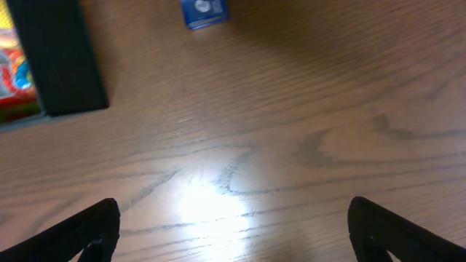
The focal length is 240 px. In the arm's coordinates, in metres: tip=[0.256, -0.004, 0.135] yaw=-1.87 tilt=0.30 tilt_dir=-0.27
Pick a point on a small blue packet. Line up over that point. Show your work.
Small blue packet: at (206, 12)
Going straight down, the gripper lands at: (233, 146)
Gap right in the image ≈ -0.024 m
Gap up in the image ≈ 0.121 m
Image right, in the arm's axes = (cos(yaw), sin(yaw)) = (cos(-1.87), sin(-1.87)) = (-0.295, -0.956)
Image up, in the arm's axes = (-sin(yaw), cos(yaw)) = (0.956, -0.295)
Move = gap right · image right + gap up · image up = -0.024 · (-0.295, -0.956) + 0.121 · (0.956, -0.295) = (0.123, -0.013) m
Goal = tip + move = (0.256, -0.004) + (0.123, -0.013) = (0.379, -0.017) m
Length of the move = √(0.123² + (-0.013)²) = 0.124 m
Lined up before the move (within 0.02 m)? 0.124 ≥ 0.02, so no
